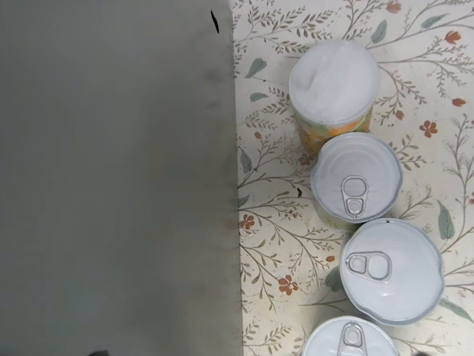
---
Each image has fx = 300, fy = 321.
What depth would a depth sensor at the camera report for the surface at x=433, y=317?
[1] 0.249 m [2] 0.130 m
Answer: [1] 0.249 m
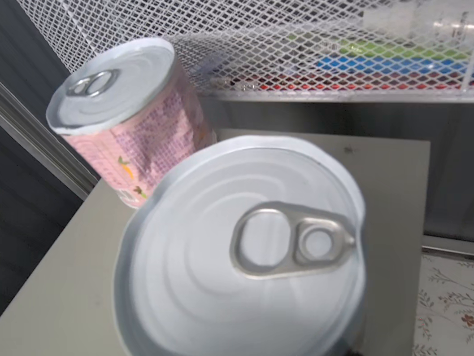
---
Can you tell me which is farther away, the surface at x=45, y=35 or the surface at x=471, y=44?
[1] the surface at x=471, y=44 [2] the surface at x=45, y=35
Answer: [2] the surface at x=45, y=35
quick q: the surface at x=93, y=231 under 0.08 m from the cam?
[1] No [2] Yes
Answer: [1] No
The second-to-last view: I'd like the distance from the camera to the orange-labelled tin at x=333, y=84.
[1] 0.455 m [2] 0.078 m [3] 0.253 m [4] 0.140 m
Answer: [3] 0.253 m
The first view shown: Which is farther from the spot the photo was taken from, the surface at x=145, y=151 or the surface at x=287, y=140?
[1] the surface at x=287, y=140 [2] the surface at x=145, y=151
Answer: [1] the surface at x=287, y=140
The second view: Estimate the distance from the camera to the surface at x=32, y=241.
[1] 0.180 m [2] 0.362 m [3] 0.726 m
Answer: [3] 0.726 m
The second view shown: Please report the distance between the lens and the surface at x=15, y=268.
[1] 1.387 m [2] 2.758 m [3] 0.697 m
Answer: [3] 0.697 m
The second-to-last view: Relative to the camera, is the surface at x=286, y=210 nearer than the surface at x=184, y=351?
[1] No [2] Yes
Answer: [1] No
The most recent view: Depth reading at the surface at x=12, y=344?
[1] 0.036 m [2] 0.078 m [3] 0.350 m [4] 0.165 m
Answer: [4] 0.165 m
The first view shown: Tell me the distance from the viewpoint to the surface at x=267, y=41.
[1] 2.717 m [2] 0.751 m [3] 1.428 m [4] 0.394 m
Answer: [4] 0.394 m
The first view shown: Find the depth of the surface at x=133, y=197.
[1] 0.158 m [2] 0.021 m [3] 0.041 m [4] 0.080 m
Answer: [1] 0.158 m
